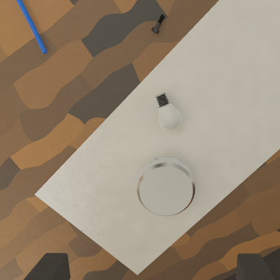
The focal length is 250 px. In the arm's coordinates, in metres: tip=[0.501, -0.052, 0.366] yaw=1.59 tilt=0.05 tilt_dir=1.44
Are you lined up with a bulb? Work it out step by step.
Bulb: at (168, 113)
Going straight down, the gripper lands at: (161, 124)
Offset right in the image ≈ 0.010 m
Offset up in the image ≈ 0.021 m
Image right, in the arm's axes = (cos(yaw), sin(yaw)) = (cos(1.59), sin(1.59)) = (-0.019, 1.000)
Image up, in the arm's axes = (-sin(yaw), cos(yaw)) = (-1.000, -0.019)
Move = offset right · image right + offset up · image up = 0.010 · (-0.019, 1.000) + 0.021 · (-1.000, -0.019) = (-0.021, 0.010) m
Target = tip + move = (0.501, -0.052) + (-0.021, 0.010) = (0.480, -0.042) m
Distance to move = √((-0.021)² + 0.010²) = 0.023 m
Lined up (within 0.02 m)? 0.023 ≥ 0.02, so no
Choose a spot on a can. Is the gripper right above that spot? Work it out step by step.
Can: at (166, 186)
Going straight down, the gripper lands at: (161, 124)
Offset right in the image ≈ 0.005 m
Offset up in the image ≈ -0.084 m
Image right, in the arm's axes = (cos(yaw), sin(yaw)) = (cos(1.59), sin(1.59)) = (-0.019, 1.000)
Image up, in the arm's axes = (-sin(yaw), cos(yaw)) = (-1.000, -0.019)
Move = offset right · image right + offset up · image up = 0.005 · (-0.019, 1.000) + (-0.084) · (-1.000, -0.019) = (0.084, 0.007) m
Target = tip + move = (0.501, -0.052) + (0.084, 0.007) = (0.585, -0.045) m
Distance to move = √(0.084² + 0.007²) = 0.084 m
Lined up (within 0.02 m)? 0.084 ≥ 0.02, so no
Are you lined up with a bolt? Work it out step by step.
Bolt: at (158, 24)
Going straight down, the gripper lands at: (161, 124)
Offset right in the image ≈ -0.001 m
Offset up in the image ≈ 0.135 m
Image right, in the arm's axes = (cos(yaw), sin(yaw)) = (cos(1.59), sin(1.59)) = (-0.019, 1.000)
Image up, in the arm's axes = (-sin(yaw), cos(yaw)) = (-1.000, -0.019)
Move = offset right · image right + offset up · image up = -0.001 · (-0.019, 1.000) + 0.135 · (-1.000, -0.019) = (-0.135, -0.004) m
Target = tip + move = (0.501, -0.052) + (-0.135, -0.004) = (0.366, -0.056) m
Distance to move = √((-0.135)² + (-0.004)²) = 0.135 m
Lined up (within 0.02 m)? 0.135 ≥ 0.02, so no
